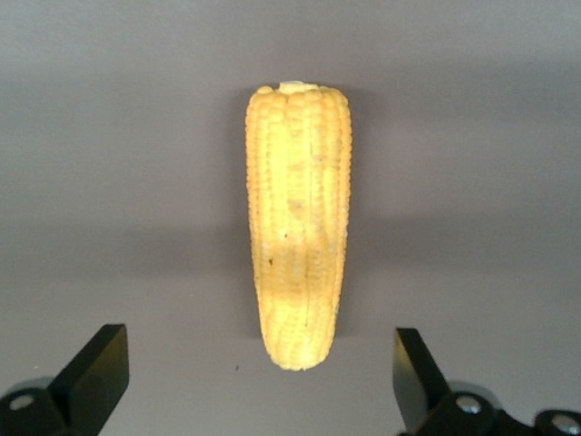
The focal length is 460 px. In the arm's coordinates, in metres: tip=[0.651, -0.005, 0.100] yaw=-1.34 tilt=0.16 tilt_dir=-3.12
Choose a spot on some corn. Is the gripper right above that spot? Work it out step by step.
Corn: pixel (299, 223)
Where the gripper would land: (275, 264)
Error right in the image ≈ 0.011 m
Error up in the image ≈ 0.022 m
Image right, in the arm's axes = (cos(yaw), sin(yaw)) = (cos(-1.34), sin(-1.34)) = (0.229, -0.973)
Image up, in the arm's axes = (-sin(yaw), cos(yaw)) = (0.973, 0.229)
Move = error right × image right + error up × image up = 0.011 × (0.229, -0.973) + 0.022 × (0.973, 0.229) = (0.024, -0.006) m
New position = tip + move = (0.651, -0.005) + (0.024, -0.006) = (0.675, -0.011) m
Distance to move = √(0.024² + (-0.006)²) = 0.025 m
Lined up (within 0.02 m)? 0.025 ≥ 0.02, so no
